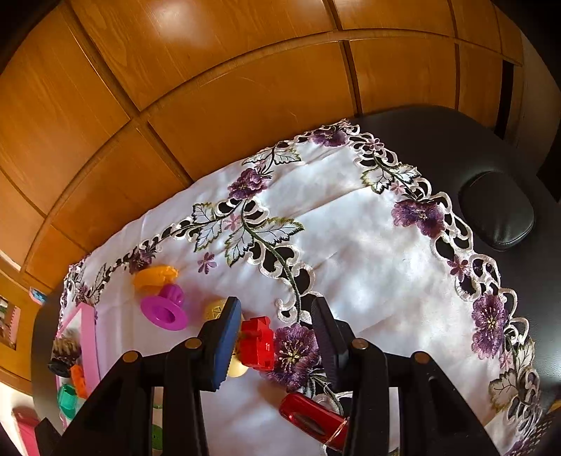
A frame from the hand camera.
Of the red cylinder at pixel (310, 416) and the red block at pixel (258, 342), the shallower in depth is the red cylinder.
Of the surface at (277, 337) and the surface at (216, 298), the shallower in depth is the surface at (277, 337).
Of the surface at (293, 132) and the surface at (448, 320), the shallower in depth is the surface at (448, 320).
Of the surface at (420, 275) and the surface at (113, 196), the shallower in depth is the surface at (420, 275).
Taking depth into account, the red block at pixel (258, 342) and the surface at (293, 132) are 0.378 metres apart.
